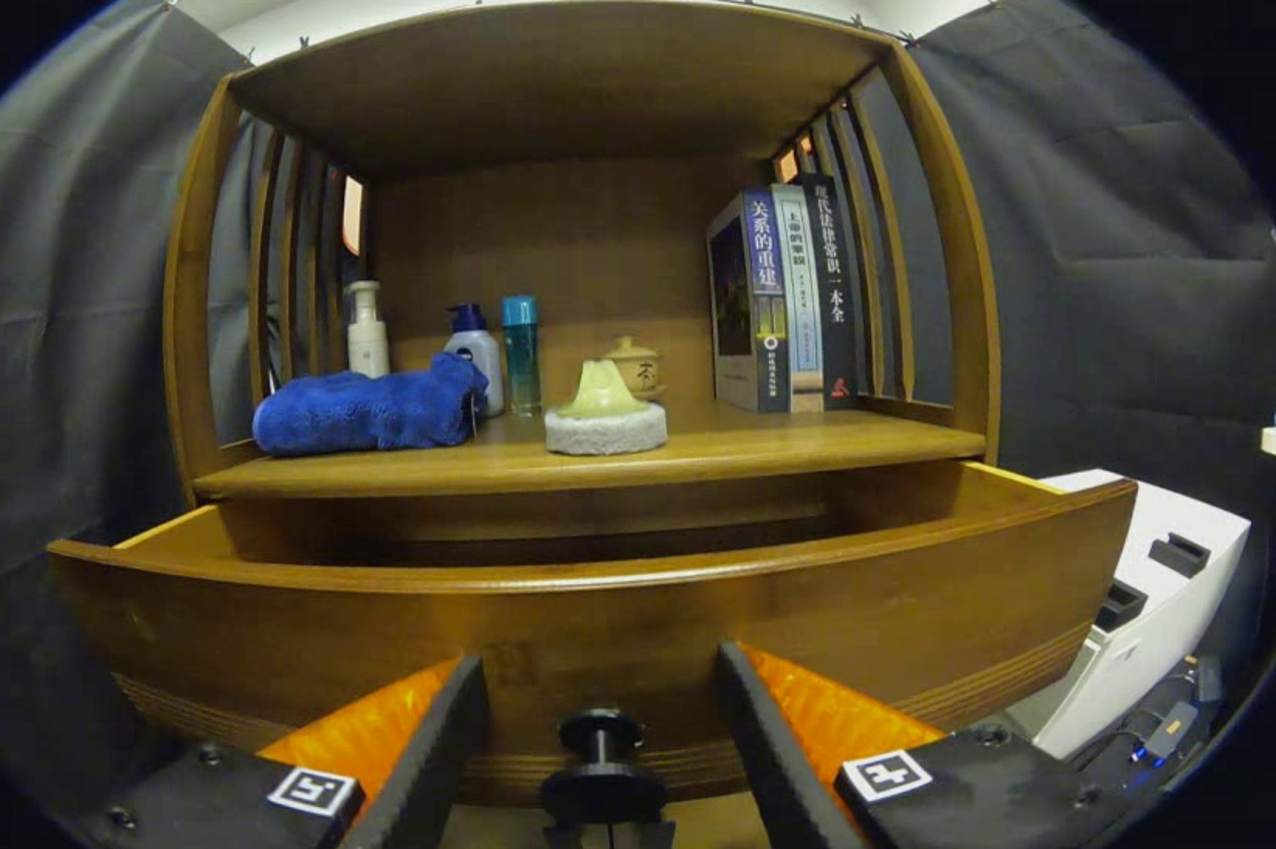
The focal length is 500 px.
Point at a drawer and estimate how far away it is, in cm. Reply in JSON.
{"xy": [597, 623], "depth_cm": 14.2}
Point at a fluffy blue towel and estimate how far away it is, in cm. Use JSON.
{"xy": [368, 411], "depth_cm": 35.0}
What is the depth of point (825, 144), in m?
0.408
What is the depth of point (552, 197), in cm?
60.1
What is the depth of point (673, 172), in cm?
59.0
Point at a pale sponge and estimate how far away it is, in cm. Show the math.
Location: (603, 417)
Edge pixels: (562, 407), (661, 407)
Size in the image = 661 - 562 = 99 px
True size: about 6.4 cm
Distance = focal length * true size / size in the image = 500 * 6.4 / 99 = 32.3 cm
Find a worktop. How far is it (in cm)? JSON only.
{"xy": [799, 456], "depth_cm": 27.2}
